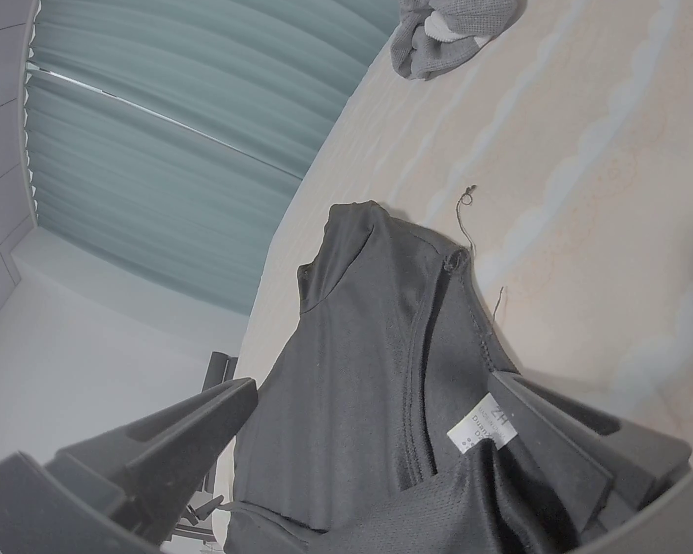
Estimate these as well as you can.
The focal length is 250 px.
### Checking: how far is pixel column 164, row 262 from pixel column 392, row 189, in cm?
236.7 cm.

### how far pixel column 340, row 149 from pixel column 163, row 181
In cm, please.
157.7 cm.

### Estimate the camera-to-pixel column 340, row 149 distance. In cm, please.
61.0 cm.

